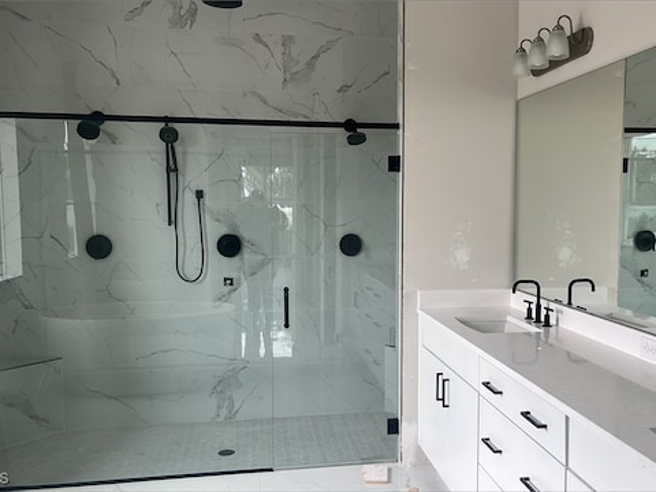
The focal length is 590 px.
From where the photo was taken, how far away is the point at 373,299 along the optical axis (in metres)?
3.77

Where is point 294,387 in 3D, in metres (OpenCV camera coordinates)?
(-0.22, 0.94, 3.91)

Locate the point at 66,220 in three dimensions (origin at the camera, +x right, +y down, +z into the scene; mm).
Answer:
(-1650, -160, 3833)

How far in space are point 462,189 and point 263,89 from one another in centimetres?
159

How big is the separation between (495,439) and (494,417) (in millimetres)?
82

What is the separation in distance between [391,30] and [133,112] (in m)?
1.77

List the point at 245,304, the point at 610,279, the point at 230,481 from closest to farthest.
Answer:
the point at 610,279 → the point at 230,481 → the point at 245,304

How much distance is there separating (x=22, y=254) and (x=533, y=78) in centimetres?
319

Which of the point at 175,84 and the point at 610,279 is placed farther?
the point at 175,84

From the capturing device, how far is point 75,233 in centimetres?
387

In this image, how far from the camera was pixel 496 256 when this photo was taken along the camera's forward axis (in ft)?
11.0

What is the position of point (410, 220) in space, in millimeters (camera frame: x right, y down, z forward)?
(468, -143, 3293)

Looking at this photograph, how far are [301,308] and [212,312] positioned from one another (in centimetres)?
60

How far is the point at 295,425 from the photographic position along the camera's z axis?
12.4 feet

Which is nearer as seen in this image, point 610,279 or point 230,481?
point 610,279

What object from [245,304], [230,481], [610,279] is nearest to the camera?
[610,279]

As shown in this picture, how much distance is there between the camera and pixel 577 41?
8.69ft

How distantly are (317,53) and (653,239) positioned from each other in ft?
8.34

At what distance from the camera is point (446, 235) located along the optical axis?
3.32 metres

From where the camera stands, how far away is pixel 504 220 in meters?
3.35

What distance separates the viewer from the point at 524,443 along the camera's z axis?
1.97 meters

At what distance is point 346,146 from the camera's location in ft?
12.4
